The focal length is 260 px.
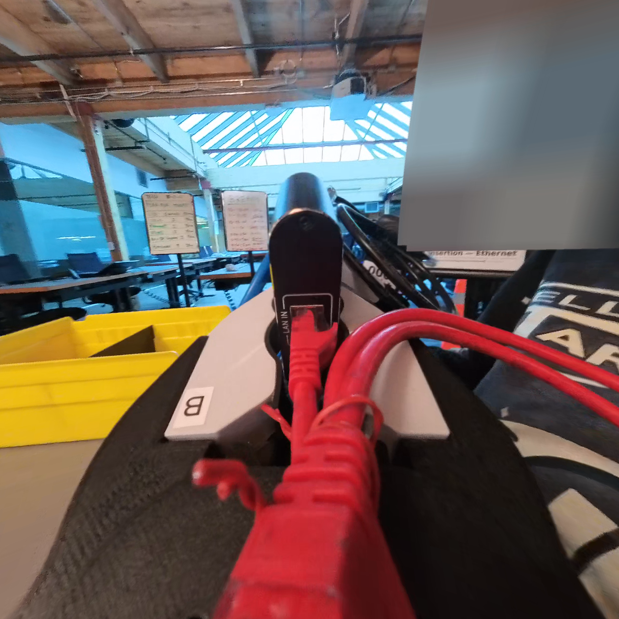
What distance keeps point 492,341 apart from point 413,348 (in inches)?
1.29

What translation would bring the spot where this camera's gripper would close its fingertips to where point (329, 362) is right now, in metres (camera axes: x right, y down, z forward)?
(0.008, 0.029, -0.051)

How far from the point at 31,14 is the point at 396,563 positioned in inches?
200.09

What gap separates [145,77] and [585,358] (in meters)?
5.25

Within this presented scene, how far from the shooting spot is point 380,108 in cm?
486.5

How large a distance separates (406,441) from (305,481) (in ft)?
0.09

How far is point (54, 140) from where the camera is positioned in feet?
14.67

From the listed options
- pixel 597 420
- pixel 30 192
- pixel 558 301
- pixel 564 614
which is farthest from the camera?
pixel 30 192

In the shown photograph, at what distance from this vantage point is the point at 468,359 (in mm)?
282

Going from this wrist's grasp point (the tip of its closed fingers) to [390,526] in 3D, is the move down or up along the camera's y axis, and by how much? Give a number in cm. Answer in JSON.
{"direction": "down", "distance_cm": 4.7}

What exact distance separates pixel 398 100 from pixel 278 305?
4.75 metres

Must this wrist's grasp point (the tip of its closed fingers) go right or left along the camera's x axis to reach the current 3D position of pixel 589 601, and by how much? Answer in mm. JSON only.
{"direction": "right", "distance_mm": 44}

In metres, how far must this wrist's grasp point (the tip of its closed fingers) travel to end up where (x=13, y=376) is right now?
0.32

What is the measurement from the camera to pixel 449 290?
92.2 centimetres

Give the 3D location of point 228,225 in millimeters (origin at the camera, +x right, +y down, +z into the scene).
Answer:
(-447, -463, 1431)

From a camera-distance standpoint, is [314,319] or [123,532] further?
[314,319]

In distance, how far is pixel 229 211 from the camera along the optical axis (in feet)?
4.66

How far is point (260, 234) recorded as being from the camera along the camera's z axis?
1483 mm

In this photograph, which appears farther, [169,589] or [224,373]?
[224,373]

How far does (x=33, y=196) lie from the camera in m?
4.15

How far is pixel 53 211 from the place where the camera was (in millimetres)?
4436

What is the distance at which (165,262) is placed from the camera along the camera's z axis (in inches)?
180.00

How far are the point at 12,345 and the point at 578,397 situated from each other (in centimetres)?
56.9

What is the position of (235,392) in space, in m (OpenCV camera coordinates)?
(-0.021, 0.023, 0.073)

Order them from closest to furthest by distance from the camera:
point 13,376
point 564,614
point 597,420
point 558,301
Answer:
point 564,614, point 597,420, point 558,301, point 13,376

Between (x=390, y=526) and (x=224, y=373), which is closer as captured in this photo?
(x=390, y=526)

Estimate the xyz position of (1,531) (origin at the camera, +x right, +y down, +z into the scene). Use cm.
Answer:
(-23.2, 16.7, 19.6)
